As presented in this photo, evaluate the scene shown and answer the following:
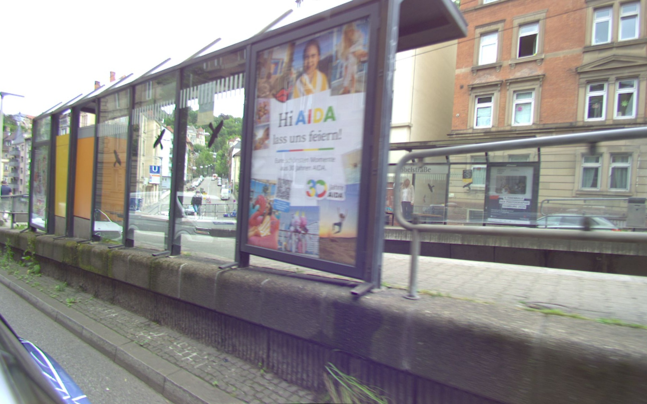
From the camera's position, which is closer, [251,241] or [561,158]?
[561,158]

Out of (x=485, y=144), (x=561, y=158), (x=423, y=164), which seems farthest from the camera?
(x=423, y=164)

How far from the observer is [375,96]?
2189 mm

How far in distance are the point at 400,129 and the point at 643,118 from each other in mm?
1151

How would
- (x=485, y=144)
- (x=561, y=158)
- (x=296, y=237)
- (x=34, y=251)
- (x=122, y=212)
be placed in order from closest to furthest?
(x=561, y=158) < (x=485, y=144) < (x=122, y=212) < (x=34, y=251) < (x=296, y=237)

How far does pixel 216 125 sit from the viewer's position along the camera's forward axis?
10.8 ft

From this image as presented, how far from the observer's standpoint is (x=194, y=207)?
64.9 ft

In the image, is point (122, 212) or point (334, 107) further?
point (122, 212)

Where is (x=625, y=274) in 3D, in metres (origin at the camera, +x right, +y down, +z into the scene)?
(7.02, 1.64, 7.69)

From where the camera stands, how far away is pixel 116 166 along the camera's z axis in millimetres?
5583

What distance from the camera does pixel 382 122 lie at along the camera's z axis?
2.15 meters

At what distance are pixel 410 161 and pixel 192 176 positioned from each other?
50.2 ft

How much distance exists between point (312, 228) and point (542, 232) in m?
11.0

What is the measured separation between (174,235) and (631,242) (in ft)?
31.7

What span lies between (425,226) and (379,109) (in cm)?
78

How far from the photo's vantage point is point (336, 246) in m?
12.7

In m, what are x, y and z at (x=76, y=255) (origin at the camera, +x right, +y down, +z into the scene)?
(-3.95, 0.86, 5.49)

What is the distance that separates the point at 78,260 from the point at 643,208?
12322mm

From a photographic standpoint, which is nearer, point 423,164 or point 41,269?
point 423,164

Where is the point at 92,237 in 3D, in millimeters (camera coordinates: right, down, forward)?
(-3566, 559, 5295)

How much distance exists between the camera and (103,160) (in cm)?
543

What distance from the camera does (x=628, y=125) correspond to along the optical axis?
1.47m

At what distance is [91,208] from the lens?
527cm
